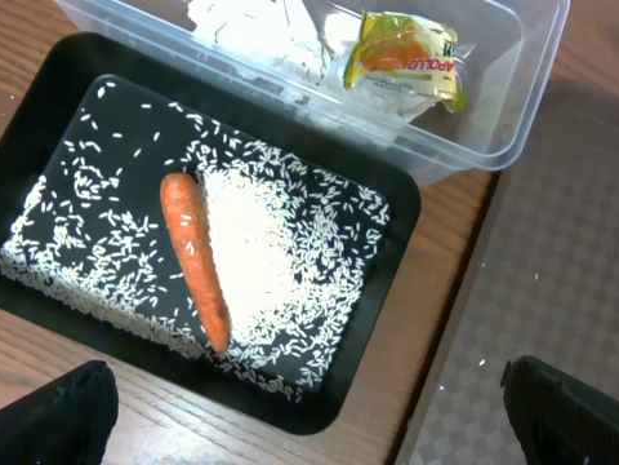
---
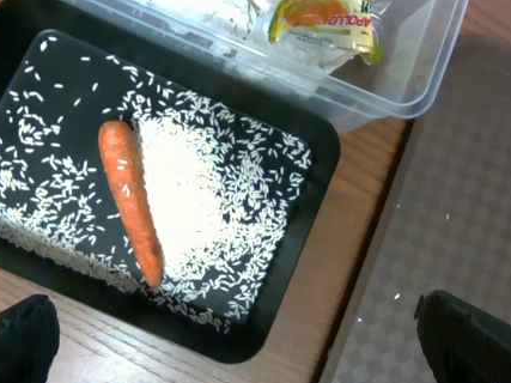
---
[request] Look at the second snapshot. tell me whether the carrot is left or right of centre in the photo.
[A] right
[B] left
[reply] B
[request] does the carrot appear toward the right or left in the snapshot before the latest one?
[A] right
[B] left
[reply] B
